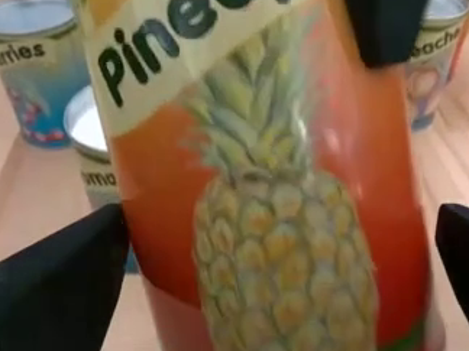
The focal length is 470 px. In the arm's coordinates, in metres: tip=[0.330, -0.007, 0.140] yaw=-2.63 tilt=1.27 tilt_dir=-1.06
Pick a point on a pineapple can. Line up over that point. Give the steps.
Pineapple can: at (256, 130)
Where the gripper would land: (291, 220)
Error right in the picture ≈ -0.010 m
Error up in the picture ≈ -0.013 m (measured in the arm's xy plane; from this camera angle, the point appears above the landing spot)
Picture right, in the arm's axes = (cos(yaw), sin(yaw)) = (cos(-2.63), sin(-2.63)) = (-0.872, -0.490)
Picture up, in the arm's axes = (-sin(yaw), cos(yaw)) = (0.490, -0.872)
Move = error right · picture right + error up · picture up = -0.010 · (-0.872, -0.490) + (-0.013) · (0.490, -0.872) = (0.002, 0.016) m
New position = tip + move = (0.330, -0.007) + (0.002, 0.016) = (0.332, 0.009) m
Distance to move = √(0.002² + 0.016²) = 0.016 m
Lined up to begin with (within 0.02 m)? 0.016 < 0.02, so yes
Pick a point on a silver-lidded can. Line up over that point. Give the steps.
Silver-lidded can: at (83, 120)
Where the gripper would land: (291, 220)
Error right in the picture ≈ -0.090 m
Error up in the picture ≈ 0.113 m
Picture right, in the arm's axes = (cos(yaw), sin(yaw)) = (cos(-2.63), sin(-2.63)) = (-0.872, -0.490)
Picture up, in the arm's axes = (-sin(yaw), cos(yaw)) = (0.490, -0.872)
Move = error right · picture right + error up · picture up = -0.090 · (-0.872, -0.490) + 0.113 · (0.490, -0.872) = (0.134, -0.054) m
New position = tip + move = (0.330, -0.007) + (0.134, -0.054) = (0.464, -0.061) m
Distance to move = √(0.134² + (-0.054)²) = 0.144 m
Lined up to begin with (within 0.02 m)? 0.144 ≥ 0.02, so no
